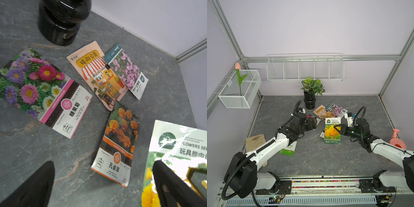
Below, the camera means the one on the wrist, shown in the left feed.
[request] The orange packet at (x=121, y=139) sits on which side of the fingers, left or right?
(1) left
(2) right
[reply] 2
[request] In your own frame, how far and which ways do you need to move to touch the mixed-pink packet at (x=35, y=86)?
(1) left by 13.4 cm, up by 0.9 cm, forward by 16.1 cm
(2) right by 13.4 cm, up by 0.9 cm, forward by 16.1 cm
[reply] 1
